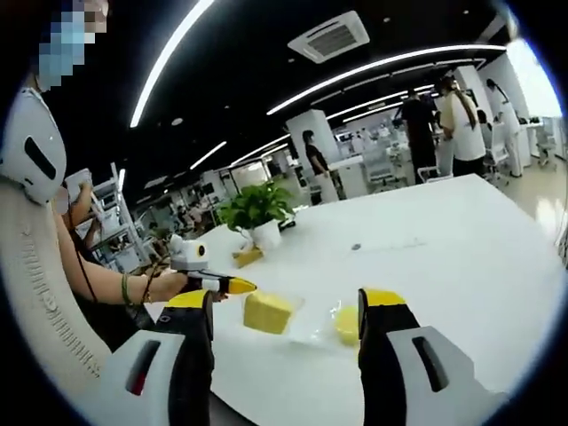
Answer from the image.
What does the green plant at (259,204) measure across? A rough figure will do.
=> 19 cm, roughly.
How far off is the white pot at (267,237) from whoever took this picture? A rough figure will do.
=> I'd estimate 89 cm.
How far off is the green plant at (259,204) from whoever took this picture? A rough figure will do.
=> 85 cm.
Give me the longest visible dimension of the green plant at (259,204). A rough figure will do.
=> I'd guess 36 cm.
